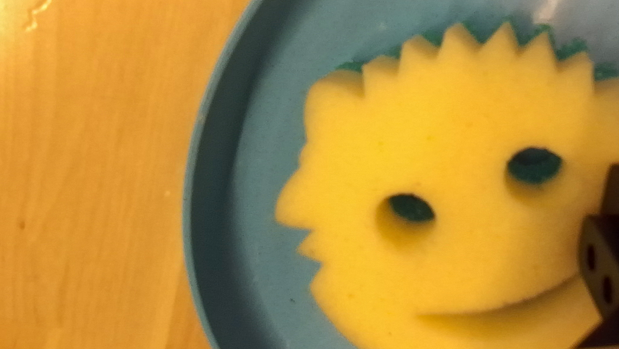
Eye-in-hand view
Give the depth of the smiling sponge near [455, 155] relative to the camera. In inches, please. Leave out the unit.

5.9

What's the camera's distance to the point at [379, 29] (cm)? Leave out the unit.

18.6

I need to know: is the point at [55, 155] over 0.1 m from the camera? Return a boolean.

true

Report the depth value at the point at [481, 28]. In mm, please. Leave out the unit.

185

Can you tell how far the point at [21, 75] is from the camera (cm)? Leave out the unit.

19.5

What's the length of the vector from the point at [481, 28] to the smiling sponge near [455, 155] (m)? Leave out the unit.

0.054

